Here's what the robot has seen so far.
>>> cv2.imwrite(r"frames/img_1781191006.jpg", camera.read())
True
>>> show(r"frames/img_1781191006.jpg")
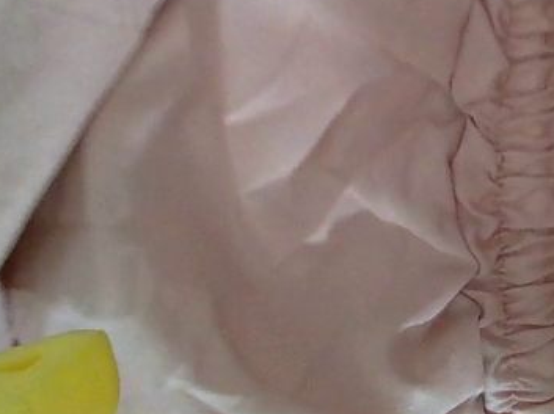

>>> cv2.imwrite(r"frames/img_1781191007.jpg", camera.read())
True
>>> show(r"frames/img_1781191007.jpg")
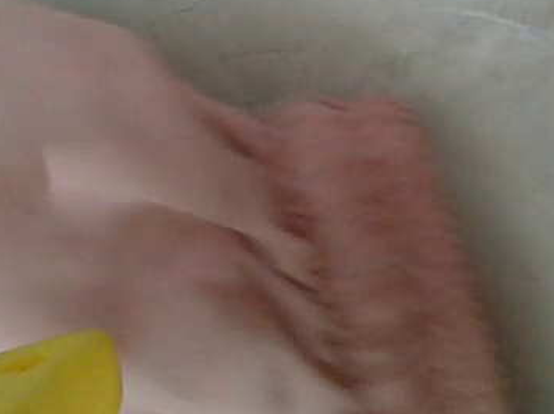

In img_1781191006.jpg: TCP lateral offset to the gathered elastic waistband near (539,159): 0.047 m to the right
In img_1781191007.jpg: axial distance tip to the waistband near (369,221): 0.040 m
